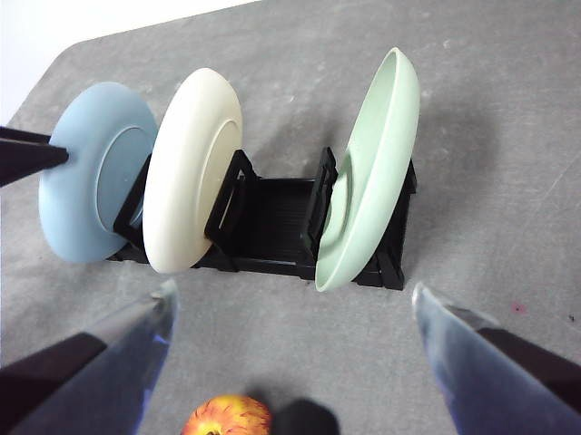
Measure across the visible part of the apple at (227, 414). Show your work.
Real size ≈ 6.2 cm
Edges: (191, 414), (270, 414)
Size in pixels = 270 − 191 = 79 px
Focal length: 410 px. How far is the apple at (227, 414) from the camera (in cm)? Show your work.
Depth = focal length × real size / size in pixels = 410 × 6.2 / 79 = 32.2 cm
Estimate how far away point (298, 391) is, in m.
0.357
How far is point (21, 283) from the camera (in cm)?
56.4
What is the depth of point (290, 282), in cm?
41.8
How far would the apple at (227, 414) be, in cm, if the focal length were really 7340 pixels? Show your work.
Depth = focal length × real size / size in pixels = 7340 × 6.2 / 79 = 576.1 cm
